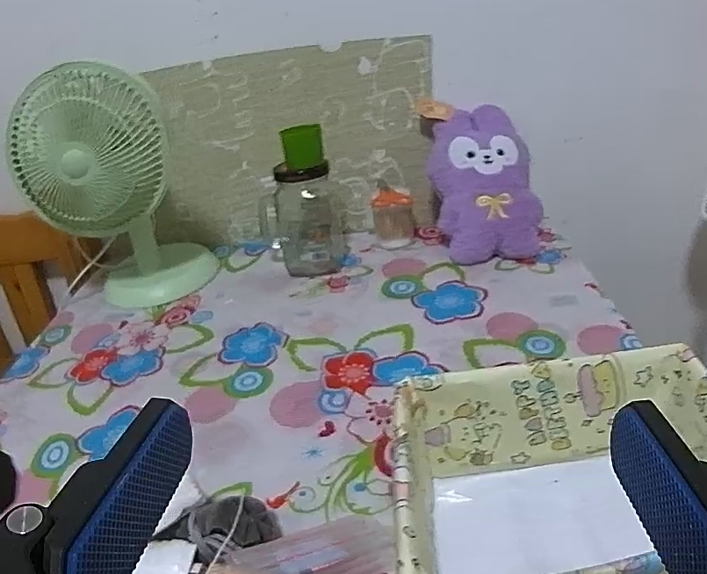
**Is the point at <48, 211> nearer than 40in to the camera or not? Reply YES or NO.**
YES.

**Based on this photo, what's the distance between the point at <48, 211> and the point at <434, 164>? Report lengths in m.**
0.506m.

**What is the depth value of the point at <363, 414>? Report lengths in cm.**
45.3cm.

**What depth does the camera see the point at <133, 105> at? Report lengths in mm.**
540mm.

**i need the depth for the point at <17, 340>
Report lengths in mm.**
931mm.

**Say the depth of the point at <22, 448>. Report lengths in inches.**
17.3in.

